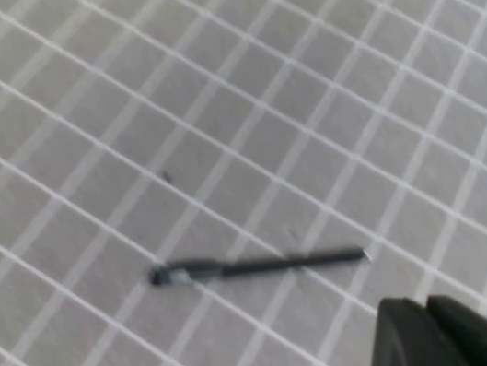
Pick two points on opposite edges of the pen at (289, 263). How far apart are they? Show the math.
Physical size: about 14.6 cm
Opposite edges: (148, 274), (369, 258)
Size in pixels = sqrt((369 - 148)^2 + (274 - 258)^2) = 222 px
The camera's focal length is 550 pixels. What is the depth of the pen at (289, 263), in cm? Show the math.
Distance = focal length * physical size / size in pixels = 550 * 14.6 / 222 = 36.2 cm
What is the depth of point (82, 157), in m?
0.375
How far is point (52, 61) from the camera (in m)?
0.403
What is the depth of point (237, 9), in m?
0.445
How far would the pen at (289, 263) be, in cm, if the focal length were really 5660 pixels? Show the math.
Distance = focal length * physical size / size in pixels = 5660 * 14.6 / 222 = 372.2 cm
